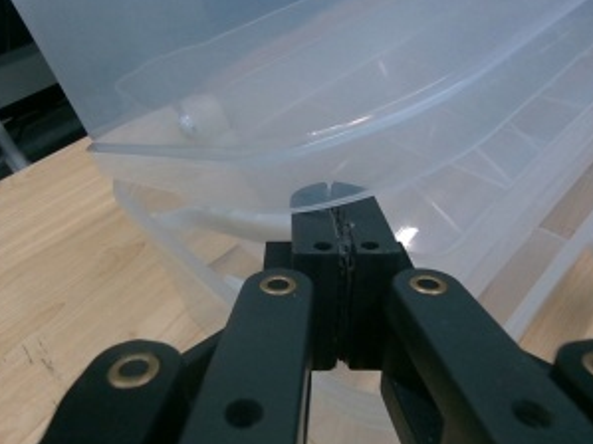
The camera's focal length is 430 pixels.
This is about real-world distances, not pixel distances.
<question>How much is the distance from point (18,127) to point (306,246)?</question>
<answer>209.5 cm</answer>
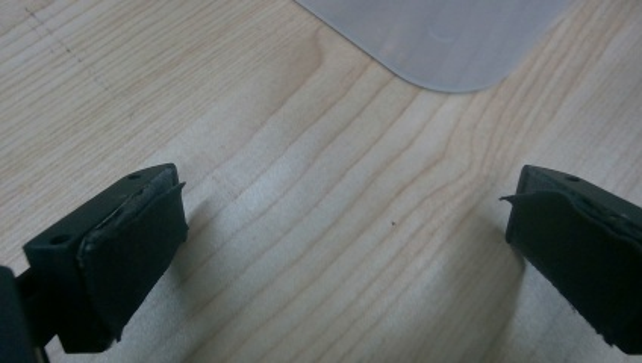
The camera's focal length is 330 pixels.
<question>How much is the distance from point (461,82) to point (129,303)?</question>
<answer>11.7 cm</answer>
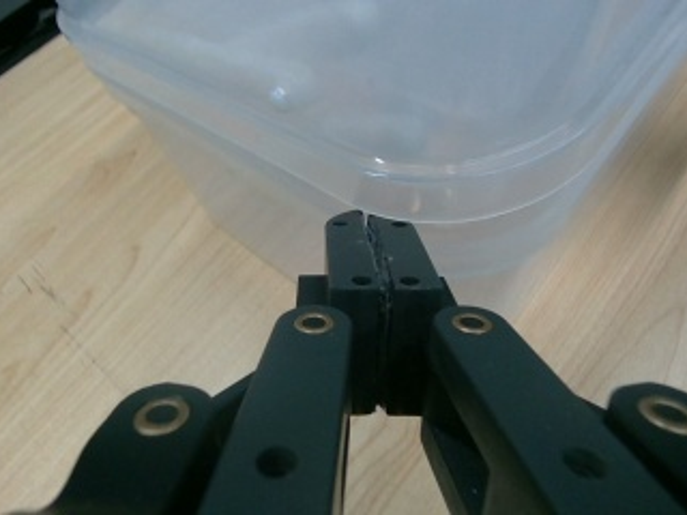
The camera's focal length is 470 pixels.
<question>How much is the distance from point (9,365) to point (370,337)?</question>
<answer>21.9 cm</answer>
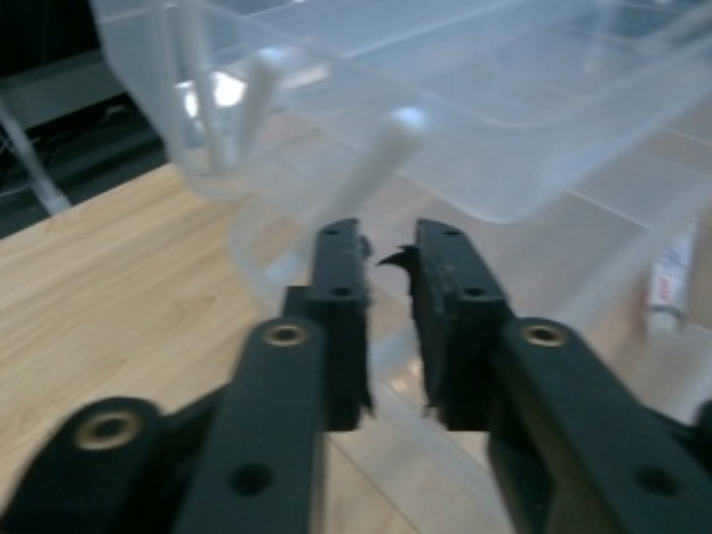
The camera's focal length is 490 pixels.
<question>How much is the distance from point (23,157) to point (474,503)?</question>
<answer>161.9 cm</answer>
